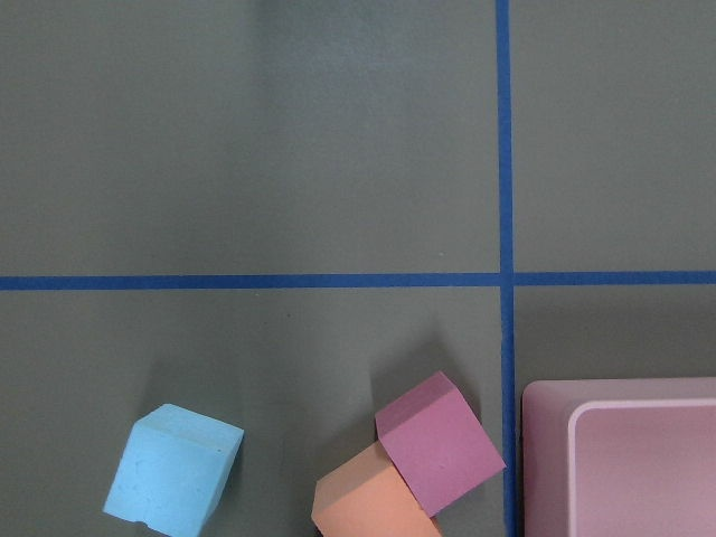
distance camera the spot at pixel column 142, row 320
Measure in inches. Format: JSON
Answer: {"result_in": 15.6}
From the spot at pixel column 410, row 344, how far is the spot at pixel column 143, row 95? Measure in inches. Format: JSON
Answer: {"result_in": 11.1}
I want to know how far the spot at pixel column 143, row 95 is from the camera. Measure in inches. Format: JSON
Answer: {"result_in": 15.7}
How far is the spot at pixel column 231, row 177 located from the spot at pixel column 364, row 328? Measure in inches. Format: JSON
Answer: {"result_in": 6.1}
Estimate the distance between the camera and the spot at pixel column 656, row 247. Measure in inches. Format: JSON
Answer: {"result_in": 16.0}
